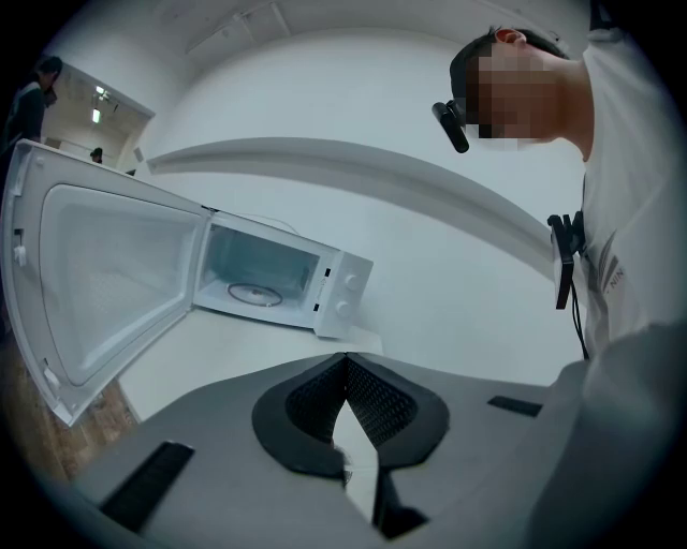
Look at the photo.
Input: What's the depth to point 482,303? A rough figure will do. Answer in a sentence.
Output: Point 482,303 sits 64cm from the camera.
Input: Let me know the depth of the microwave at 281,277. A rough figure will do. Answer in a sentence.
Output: The microwave at 281,277 sits 62cm from the camera.
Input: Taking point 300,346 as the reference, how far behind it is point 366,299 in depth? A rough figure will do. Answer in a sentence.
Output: Along the optical axis, point 366,299 is offset behind point 300,346 by 35cm.
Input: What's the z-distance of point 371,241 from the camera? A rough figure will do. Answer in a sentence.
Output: The distance between the camera and point 371,241 comes out to 72cm.
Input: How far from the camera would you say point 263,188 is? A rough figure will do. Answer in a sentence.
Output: The camera is separated from point 263,188 by 81cm.
